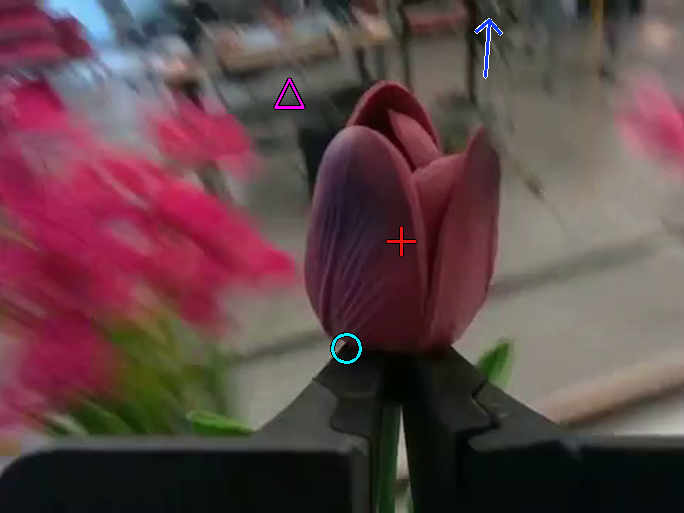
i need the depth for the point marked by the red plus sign I'd estimate 0.08 metres.
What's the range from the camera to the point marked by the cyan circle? Maybe 0.09 metres.
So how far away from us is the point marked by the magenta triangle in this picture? Approximately 2.95 metres.
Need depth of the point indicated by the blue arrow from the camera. Approximately 3.61 metres.
